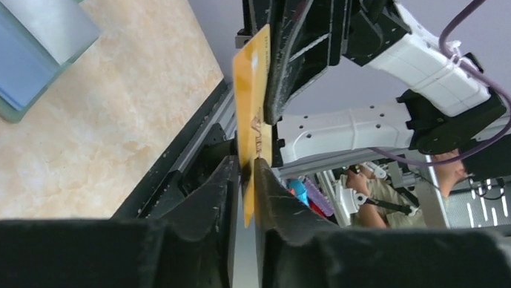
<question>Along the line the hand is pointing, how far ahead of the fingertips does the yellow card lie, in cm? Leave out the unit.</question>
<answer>2.0</answer>
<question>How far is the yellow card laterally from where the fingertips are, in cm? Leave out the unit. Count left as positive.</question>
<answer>-0.4</answer>
